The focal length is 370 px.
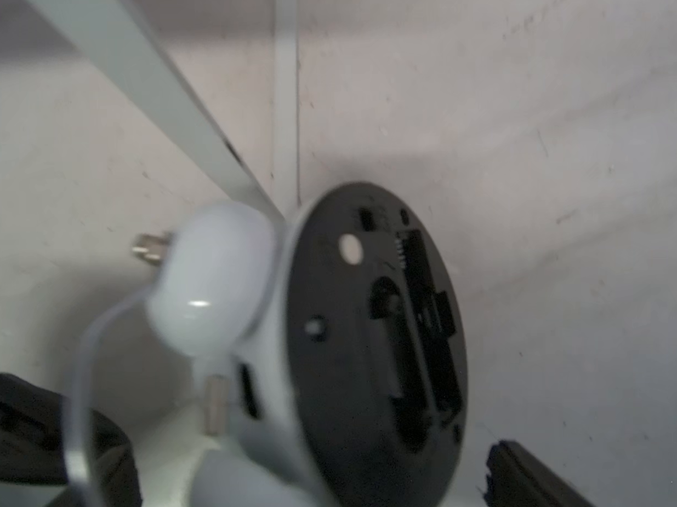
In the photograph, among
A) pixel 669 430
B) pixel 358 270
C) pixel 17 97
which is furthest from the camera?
pixel 17 97

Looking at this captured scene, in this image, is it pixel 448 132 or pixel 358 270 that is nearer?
pixel 358 270

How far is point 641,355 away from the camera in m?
0.158

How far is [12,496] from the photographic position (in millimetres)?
91

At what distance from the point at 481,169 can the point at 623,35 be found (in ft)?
0.295

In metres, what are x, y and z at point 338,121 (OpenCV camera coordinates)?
(-0.001, -0.061, 0.182)

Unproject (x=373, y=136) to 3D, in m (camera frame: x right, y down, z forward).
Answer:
(0.016, -0.053, 0.180)

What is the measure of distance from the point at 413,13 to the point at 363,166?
0.079m

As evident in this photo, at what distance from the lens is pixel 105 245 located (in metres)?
0.177

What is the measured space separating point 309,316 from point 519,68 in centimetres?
15.8

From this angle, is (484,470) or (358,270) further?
(484,470)

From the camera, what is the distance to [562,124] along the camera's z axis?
0.579 feet

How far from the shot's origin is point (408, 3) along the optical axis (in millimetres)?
191

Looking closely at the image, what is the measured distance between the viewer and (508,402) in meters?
0.157

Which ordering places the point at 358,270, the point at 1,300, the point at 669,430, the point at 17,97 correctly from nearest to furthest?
the point at 358,270 → the point at 669,430 → the point at 1,300 → the point at 17,97

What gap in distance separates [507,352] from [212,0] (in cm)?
22.3

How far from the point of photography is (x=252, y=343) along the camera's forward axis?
0.096 meters

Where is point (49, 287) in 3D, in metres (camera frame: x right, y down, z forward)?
(-0.145, 0.016, 0.175)

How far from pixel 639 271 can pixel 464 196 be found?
76mm

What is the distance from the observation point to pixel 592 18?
18.5cm

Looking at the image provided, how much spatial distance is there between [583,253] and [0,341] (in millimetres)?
275

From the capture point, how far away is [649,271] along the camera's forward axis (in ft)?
0.536

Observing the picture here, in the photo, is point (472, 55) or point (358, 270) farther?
point (472, 55)
